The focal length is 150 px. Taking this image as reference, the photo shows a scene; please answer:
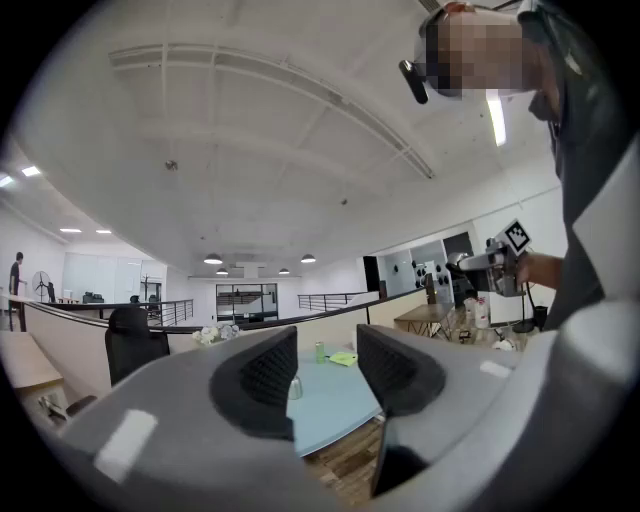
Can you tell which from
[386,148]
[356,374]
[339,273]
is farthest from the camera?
[339,273]

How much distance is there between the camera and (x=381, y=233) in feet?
13.598

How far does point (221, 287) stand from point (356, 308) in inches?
273.63

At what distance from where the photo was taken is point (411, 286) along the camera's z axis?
16.318ft

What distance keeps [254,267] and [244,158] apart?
543.1 centimetres

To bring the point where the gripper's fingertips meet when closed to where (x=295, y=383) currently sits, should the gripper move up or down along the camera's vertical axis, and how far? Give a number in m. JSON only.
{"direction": "down", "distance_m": 0.521}

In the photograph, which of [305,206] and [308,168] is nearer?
[308,168]

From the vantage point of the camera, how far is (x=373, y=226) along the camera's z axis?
14.206 ft

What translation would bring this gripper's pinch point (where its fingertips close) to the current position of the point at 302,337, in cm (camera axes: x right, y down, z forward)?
(-16.4, 63.4, 104.6)

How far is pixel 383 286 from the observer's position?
4414 millimetres

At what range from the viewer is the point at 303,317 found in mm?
1260

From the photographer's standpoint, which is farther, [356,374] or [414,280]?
[414,280]

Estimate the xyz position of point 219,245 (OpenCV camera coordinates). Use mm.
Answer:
(-3875, -373, 5086)

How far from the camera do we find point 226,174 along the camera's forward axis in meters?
2.580

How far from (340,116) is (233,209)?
3.322 meters

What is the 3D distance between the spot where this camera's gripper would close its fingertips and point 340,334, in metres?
1.444

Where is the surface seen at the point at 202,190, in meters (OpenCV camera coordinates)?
(-2.702, -1.478, 2.742)

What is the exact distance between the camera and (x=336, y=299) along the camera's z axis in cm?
584.0

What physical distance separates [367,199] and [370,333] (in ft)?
14.974

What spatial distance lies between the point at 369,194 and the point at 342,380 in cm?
422.1

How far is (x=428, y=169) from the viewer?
2668 mm

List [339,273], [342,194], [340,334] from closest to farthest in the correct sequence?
[340,334], [342,194], [339,273]

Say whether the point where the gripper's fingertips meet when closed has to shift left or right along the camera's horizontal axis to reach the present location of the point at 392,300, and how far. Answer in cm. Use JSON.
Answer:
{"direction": "right", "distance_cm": 96.6}

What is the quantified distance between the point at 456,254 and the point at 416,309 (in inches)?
95.25

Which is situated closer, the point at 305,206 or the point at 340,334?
the point at 340,334

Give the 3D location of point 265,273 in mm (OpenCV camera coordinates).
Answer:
(-2757, 905, 7142)

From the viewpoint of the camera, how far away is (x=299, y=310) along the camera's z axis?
22.309ft
